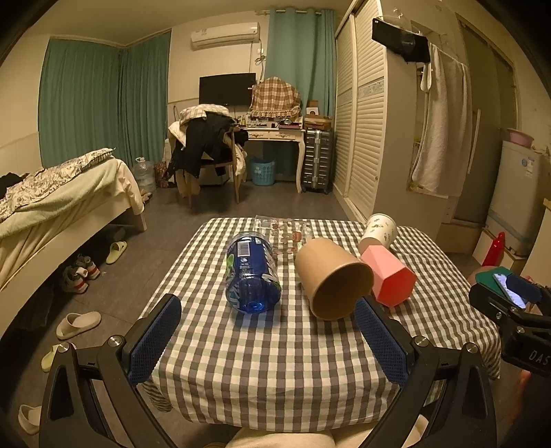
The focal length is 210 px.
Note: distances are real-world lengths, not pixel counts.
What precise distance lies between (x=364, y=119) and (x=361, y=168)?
0.395 metres

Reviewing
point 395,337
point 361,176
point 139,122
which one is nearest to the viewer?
point 395,337

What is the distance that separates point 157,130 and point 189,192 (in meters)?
1.609

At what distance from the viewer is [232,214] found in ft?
5.722

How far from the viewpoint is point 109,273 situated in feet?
3.313

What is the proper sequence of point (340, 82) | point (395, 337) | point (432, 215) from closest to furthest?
point (395, 337), point (432, 215), point (340, 82)

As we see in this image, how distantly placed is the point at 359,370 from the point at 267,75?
9.042ft

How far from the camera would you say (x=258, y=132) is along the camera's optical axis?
6.574ft

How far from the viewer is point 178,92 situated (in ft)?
7.186

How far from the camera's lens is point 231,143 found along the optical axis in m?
1.645

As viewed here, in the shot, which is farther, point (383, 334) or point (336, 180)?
point (336, 180)

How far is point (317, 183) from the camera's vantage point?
7.263 ft

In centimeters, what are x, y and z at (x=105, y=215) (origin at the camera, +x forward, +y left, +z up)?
(102.2, 99.5, 12.7)

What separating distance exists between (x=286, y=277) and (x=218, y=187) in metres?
2.226

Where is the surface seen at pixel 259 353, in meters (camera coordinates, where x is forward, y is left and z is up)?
(0.208, 0.009, -0.129)

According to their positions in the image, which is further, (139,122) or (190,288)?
(139,122)

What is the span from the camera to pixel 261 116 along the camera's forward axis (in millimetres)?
2093

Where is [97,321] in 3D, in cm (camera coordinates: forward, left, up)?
(68.4, 78.6, -39.5)

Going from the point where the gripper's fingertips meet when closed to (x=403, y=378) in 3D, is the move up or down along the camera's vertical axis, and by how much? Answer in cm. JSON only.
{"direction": "down", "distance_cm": 1.8}

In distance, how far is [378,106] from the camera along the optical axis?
1046 mm

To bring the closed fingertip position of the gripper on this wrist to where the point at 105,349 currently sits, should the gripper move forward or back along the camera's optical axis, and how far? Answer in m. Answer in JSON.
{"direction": "back", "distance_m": 0.076}

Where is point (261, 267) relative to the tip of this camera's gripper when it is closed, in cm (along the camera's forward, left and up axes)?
(11.6, 0.7, -0.1)

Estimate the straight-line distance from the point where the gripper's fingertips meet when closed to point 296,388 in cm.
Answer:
12.6

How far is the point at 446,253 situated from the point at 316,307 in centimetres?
166.4

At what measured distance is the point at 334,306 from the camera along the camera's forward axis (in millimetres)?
258

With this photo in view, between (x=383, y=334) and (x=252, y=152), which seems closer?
(x=383, y=334)

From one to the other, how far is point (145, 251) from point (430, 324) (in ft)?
4.759
